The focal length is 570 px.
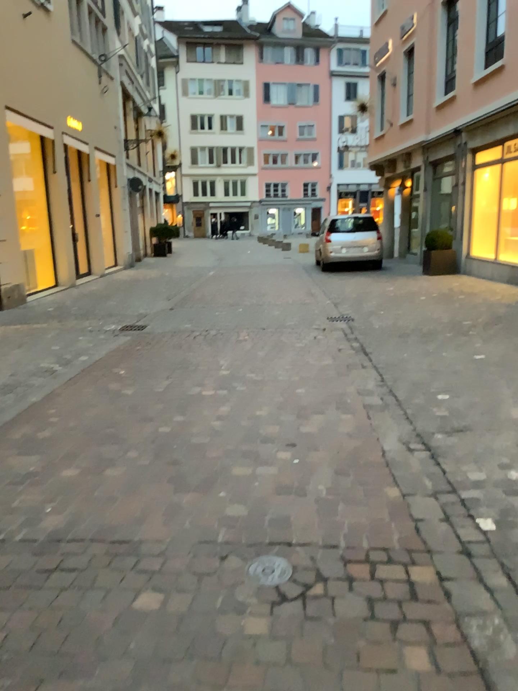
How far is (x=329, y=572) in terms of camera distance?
214cm

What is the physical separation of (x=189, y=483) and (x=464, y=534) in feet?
4.35

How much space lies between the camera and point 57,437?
3.63 metres

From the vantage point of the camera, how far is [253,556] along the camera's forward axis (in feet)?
7.36

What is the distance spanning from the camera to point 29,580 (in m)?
2.14

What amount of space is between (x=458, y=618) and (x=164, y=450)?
6.24 ft

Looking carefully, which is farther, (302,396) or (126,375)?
(126,375)

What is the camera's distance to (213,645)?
5.79 ft

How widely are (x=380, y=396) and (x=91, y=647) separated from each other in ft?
9.50

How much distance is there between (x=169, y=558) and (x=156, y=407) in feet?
6.38

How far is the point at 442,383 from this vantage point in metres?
4.43

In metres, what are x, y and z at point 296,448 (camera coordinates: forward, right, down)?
(3.34, 0.23, 0.65)

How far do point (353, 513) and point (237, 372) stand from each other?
8.04 ft

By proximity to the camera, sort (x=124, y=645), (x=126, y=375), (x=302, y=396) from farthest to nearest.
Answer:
(x=126, y=375) → (x=302, y=396) → (x=124, y=645)

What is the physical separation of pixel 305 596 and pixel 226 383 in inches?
107

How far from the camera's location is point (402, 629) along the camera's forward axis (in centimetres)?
184

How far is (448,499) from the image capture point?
271cm

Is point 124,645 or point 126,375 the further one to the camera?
point 126,375

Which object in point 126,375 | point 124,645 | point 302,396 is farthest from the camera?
point 126,375

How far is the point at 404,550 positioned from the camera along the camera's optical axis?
229 centimetres

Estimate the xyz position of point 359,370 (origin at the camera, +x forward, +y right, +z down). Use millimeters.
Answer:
(4906, 871, 275)

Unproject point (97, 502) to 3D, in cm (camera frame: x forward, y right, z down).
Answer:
(272, -77, 79)
